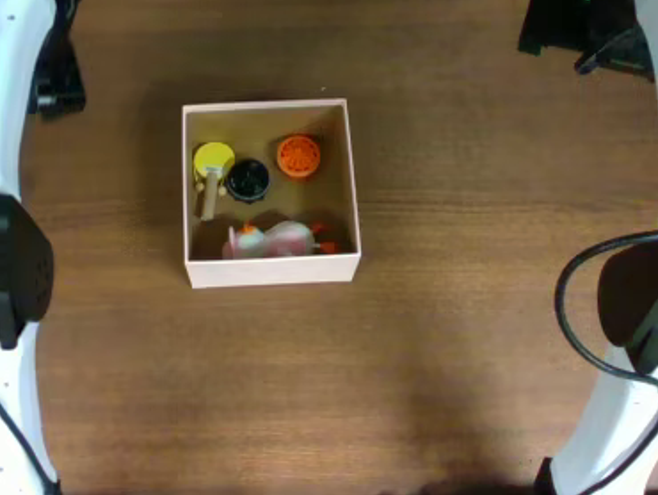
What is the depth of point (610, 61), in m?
0.716
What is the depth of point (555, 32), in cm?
72.2
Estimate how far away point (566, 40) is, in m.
0.719
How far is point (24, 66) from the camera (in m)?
0.584
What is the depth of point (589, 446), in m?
0.641
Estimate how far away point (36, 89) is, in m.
0.746
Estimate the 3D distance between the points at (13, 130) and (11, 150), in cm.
1.5
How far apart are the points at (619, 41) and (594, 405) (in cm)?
30.0
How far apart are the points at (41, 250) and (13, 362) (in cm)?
8.7
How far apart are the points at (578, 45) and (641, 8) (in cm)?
15.4
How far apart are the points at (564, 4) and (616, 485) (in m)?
0.406
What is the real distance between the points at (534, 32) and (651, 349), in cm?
32.9
